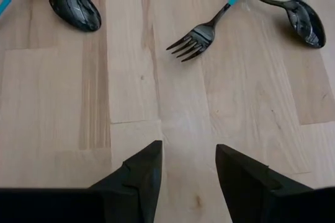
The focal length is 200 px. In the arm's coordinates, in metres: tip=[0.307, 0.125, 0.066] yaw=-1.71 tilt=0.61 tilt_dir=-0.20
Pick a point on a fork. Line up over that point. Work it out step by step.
Fork: at (198, 35)
Spot straight below the gripper: (179, 153)
Error right in the image ≈ 0.019 m
Error up in the image ≈ 0.116 m
Image right, in the arm's axes = (cos(yaw), sin(yaw)) = (cos(-1.71), sin(-1.71)) = (-0.139, -0.990)
Image up, in the arm's axes = (-sin(yaw), cos(yaw)) = (0.990, -0.139)
Move = error right · image right + error up · image up = 0.019 · (-0.139, -0.990) + 0.116 · (0.990, -0.139) = (0.112, -0.035) m
New position = tip + move = (0.307, 0.125) + (0.112, -0.035) = (0.419, 0.090) m
Length of the move = √(0.112² + (-0.035)²) = 0.117 m
Already lined up (within 0.02 m)? 0.117 ≥ 0.02, so no
